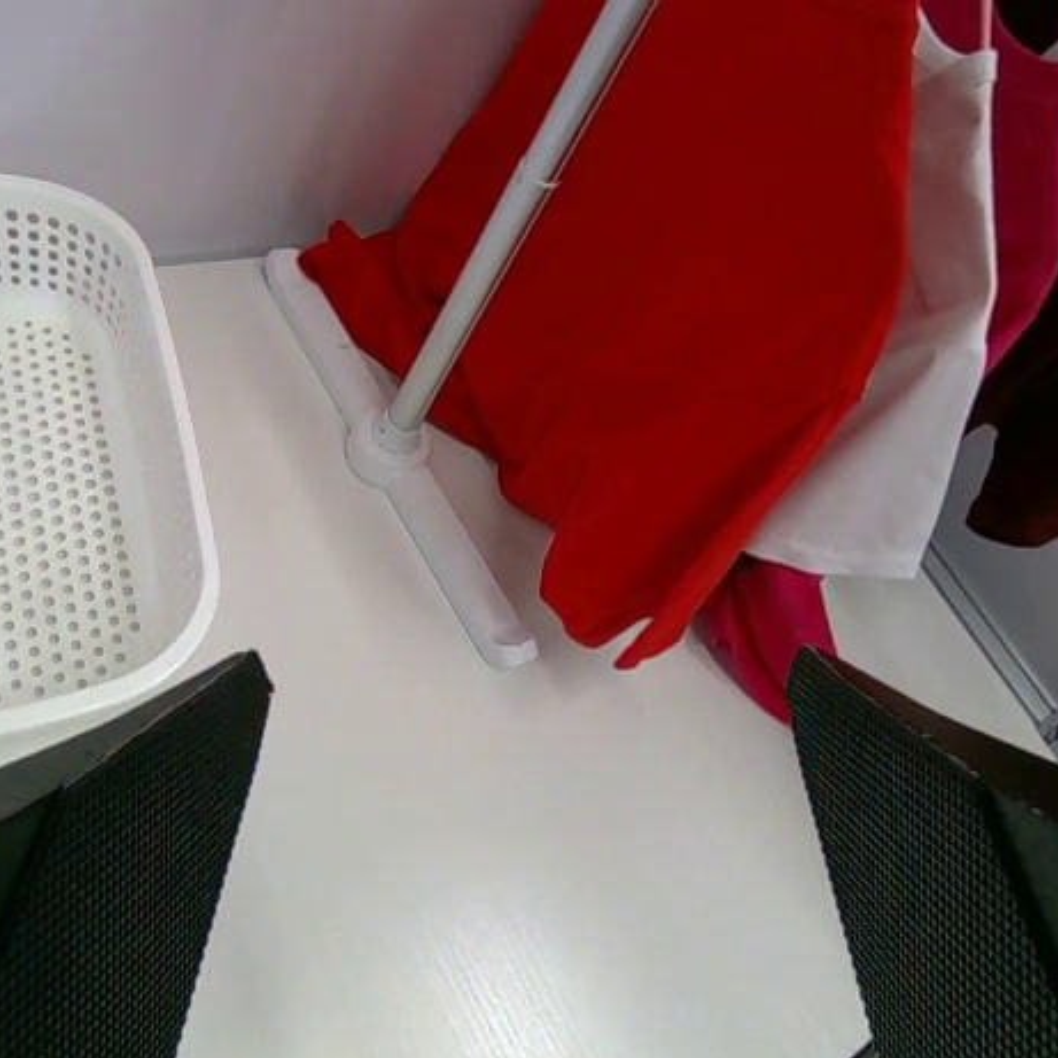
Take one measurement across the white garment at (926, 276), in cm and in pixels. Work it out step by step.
Real size ~ 25.7 cm
Edges: (829, 575), (995, 65)
Size in the image = sqrt((995 - 829)**2 + (575 - 65)**2) = 536 px
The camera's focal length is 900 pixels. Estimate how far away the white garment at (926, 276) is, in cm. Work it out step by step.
Distance = focal length * real size / size in the image = 900 * 25.7 / 536 = 43.2 cm
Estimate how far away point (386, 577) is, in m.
0.607
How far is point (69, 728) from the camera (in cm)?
44.4
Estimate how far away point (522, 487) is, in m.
0.639
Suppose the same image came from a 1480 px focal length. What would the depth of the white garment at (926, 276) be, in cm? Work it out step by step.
Distance = focal length * real size / size in the image = 1480 * 25.7 / 536 = 71.0 cm
